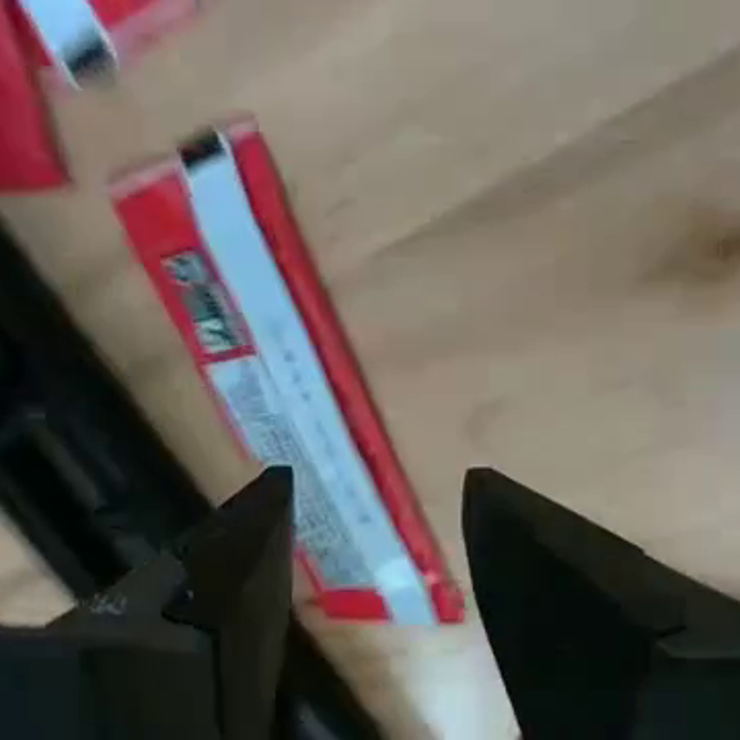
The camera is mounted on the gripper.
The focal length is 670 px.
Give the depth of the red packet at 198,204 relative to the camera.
about 0.156 m
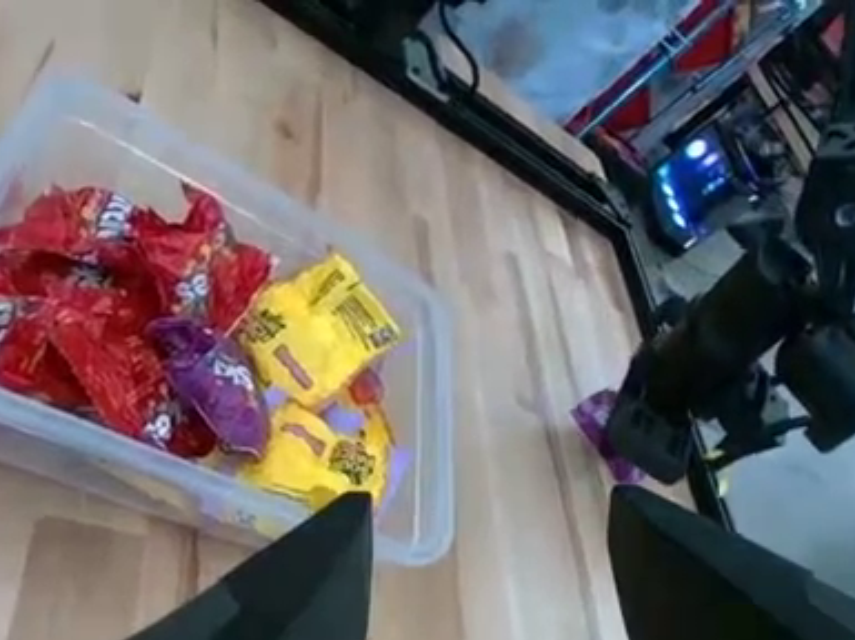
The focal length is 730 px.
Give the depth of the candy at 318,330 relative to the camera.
about 0.354 m
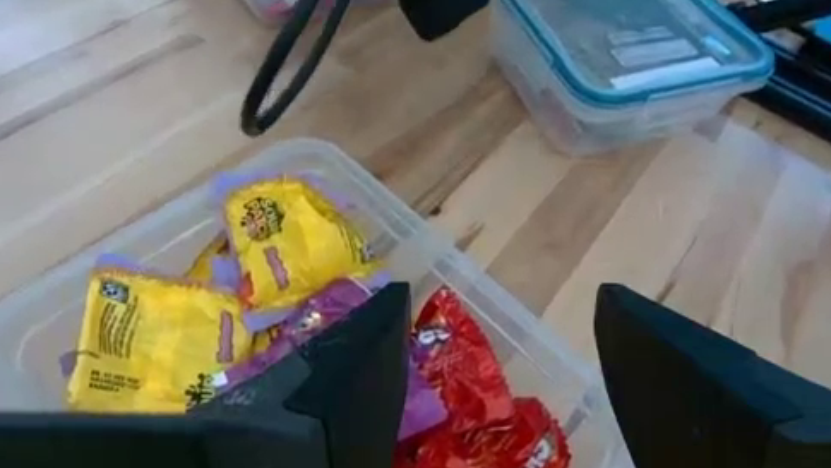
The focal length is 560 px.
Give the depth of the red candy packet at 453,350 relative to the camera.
about 0.260 m
